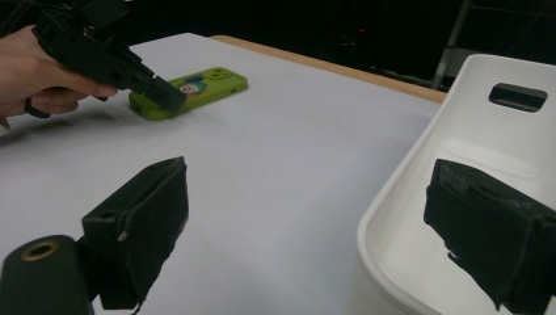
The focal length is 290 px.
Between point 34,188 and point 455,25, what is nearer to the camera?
point 34,188

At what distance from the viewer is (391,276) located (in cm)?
18.4

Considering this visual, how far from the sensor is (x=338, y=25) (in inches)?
63.27

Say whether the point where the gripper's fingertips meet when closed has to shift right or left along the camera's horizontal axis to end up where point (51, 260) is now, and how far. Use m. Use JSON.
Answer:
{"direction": "left", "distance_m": 0.053}

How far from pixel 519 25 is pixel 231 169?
182.0 cm

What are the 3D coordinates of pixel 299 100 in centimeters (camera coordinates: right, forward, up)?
(3.0, 38.7, 7.6)

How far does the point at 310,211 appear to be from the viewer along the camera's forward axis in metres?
0.23

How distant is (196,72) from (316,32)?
47.48 inches

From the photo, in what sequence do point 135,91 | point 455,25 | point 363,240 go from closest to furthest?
point 363,240
point 135,91
point 455,25

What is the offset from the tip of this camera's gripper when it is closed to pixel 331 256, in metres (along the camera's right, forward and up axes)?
(0.028, 0.083, -0.062)

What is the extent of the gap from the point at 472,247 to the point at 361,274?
0.03 m

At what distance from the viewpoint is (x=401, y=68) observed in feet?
6.79

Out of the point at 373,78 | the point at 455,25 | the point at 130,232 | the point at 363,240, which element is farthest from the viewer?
the point at 455,25

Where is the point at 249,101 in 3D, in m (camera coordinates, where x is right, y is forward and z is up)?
(-0.037, 0.380, 0.073)

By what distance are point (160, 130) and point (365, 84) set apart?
304mm

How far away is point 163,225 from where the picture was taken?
7.6 cm

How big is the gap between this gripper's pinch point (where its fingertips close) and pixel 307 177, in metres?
0.15

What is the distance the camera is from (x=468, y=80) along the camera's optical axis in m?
0.27

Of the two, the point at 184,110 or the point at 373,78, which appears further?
the point at 373,78

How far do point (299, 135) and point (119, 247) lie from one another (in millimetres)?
265

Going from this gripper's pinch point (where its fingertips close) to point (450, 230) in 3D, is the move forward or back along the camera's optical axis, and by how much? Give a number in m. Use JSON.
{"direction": "back", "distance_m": 0.028}

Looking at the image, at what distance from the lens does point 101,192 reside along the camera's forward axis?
239mm

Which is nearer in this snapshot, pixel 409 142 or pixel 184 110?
pixel 409 142

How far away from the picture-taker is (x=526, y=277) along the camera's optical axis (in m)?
0.06

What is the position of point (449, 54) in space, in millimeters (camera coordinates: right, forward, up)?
(892, 1471, 532)

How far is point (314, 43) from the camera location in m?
1.53

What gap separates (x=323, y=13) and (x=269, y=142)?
135.0 centimetres
